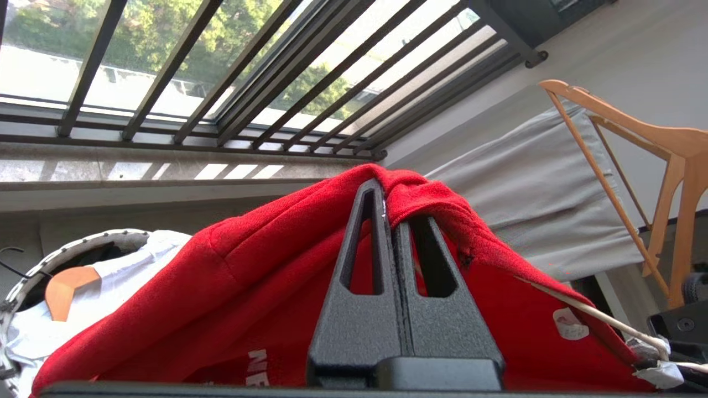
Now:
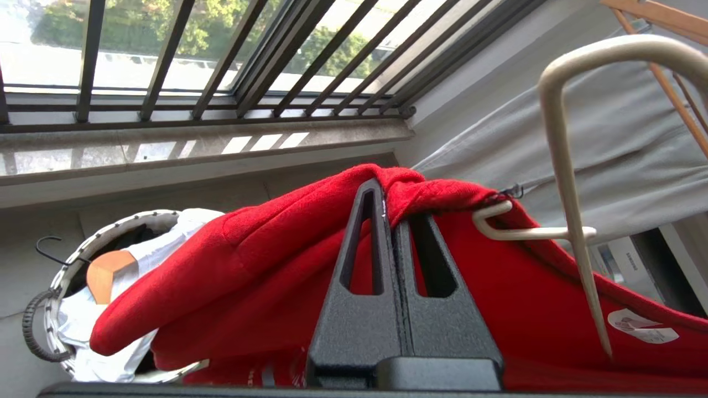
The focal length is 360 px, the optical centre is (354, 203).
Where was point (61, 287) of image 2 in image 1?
[16, 300]
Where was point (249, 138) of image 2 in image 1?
[225, 166]
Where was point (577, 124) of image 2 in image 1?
[524, 179]
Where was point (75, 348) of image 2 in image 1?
[21, 365]
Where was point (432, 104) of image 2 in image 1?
[402, 150]
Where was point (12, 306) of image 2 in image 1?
out of view
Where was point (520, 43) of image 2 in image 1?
[482, 104]
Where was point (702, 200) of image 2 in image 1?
[620, 255]
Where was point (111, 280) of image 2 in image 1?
[71, 296]
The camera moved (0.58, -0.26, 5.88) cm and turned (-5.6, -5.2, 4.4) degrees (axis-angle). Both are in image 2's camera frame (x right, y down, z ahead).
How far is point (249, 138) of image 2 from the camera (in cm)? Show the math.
In image 1: (225, 166)
Lens distortion: small
With the camera's turn undone = (225, 166) rotated by (5.6, 5.2, -4.4) degrees = (256, 140)
Disparity in x = 256 − 249 = 7 px, too small to triangulate
Depth by eye ≈ 113.6 cm
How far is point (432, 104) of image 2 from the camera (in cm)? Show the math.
In image 1: (402, 150)
Lens distortion: small
With the camera's turn undone = (402, 150) rotated by (5.6, 5.2, -4.4) degrees = (431, 107)
Disparity in y = 107 − 104 = 3 px, too small to triangulate
Depth by eye ≈ 153.1 cm
